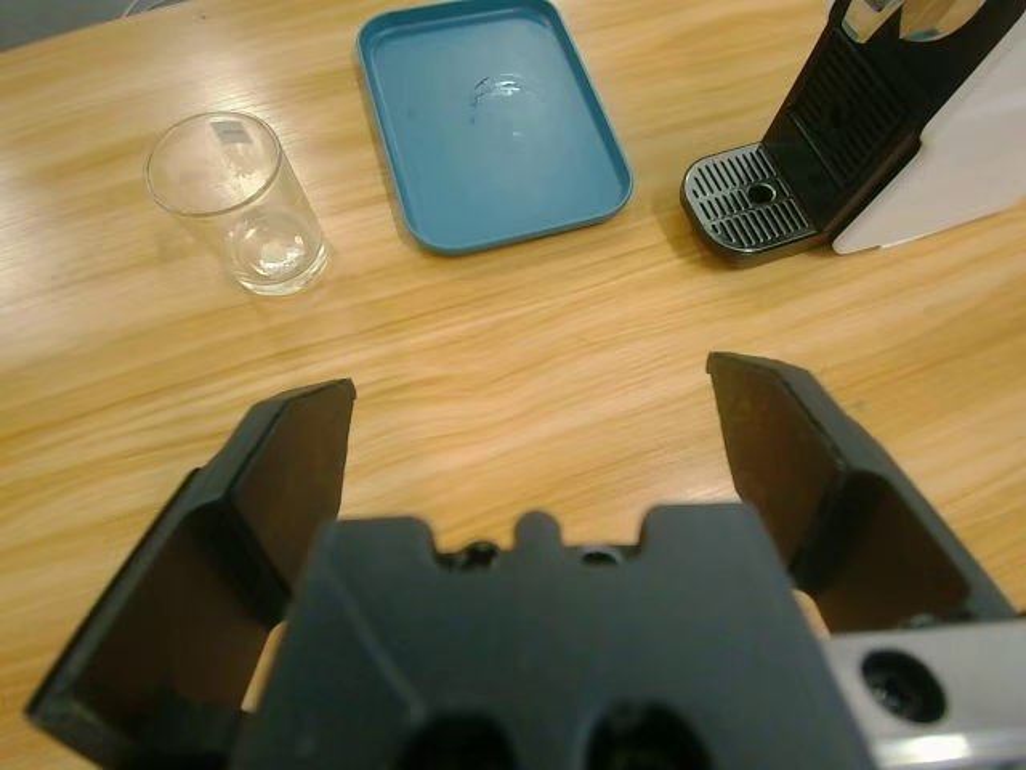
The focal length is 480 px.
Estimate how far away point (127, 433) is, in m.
0.29
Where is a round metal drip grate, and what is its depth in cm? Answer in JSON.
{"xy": [754, 199], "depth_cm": 34.0}
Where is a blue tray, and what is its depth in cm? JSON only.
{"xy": [489, 121], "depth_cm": 36.9}
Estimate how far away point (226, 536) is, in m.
0.07
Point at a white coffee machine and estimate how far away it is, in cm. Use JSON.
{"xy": [962, 145], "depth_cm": 25.0}
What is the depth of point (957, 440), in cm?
30.9
